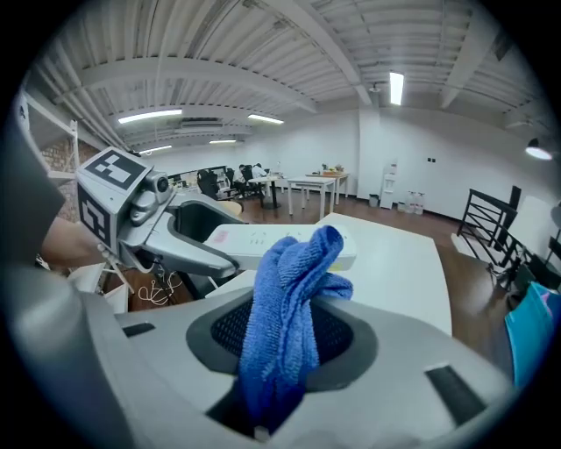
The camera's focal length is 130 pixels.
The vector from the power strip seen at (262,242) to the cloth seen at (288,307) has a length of 0.07 meters.
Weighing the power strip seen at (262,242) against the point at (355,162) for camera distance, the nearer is the power strip seen at (262,242).
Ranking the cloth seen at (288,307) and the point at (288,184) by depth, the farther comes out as the point at (288,184).
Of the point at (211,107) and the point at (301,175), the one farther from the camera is the point at (301,175).
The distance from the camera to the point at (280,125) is 4.07 meters.
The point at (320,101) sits 2.92 meters from the camera.
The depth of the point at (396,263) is 0.36 meters.
